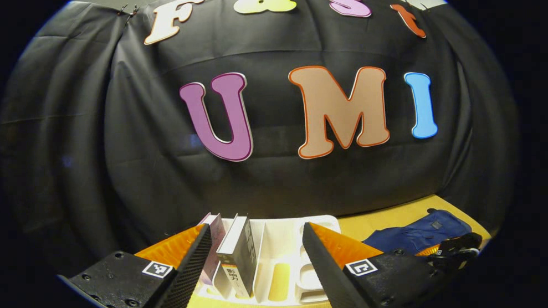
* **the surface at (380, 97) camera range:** 48.4 cm
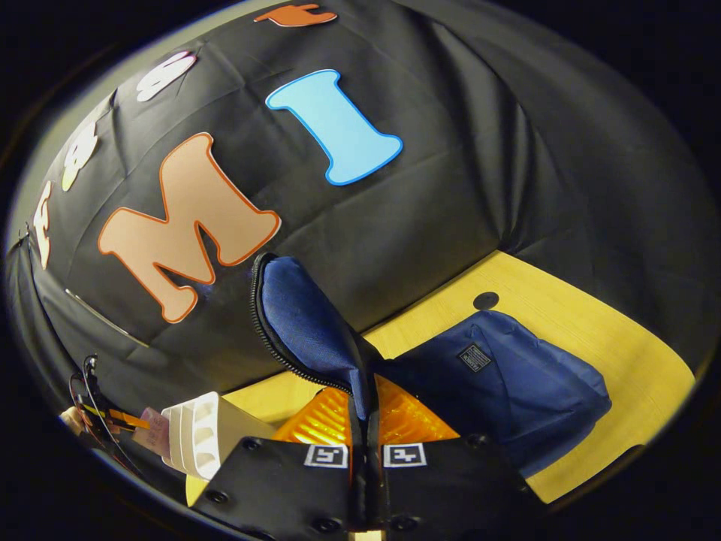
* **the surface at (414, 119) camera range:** 35.8 cm
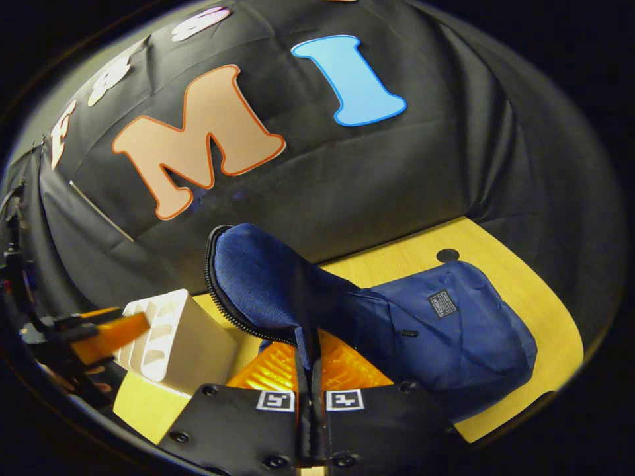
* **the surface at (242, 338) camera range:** 39.1 cm
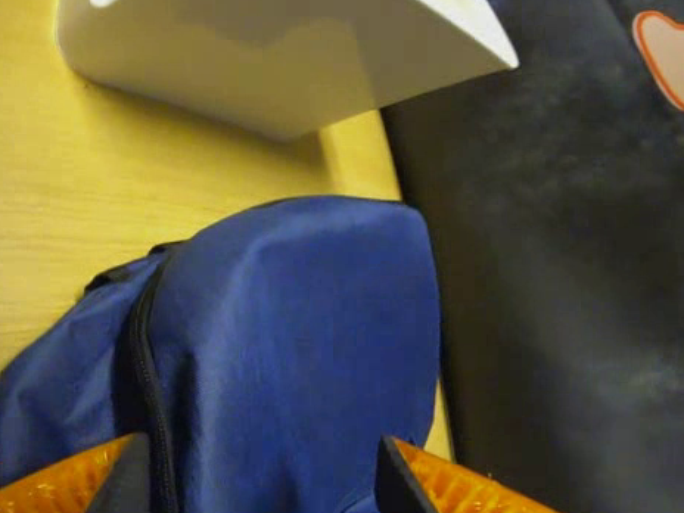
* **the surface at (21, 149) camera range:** 16.5 cm
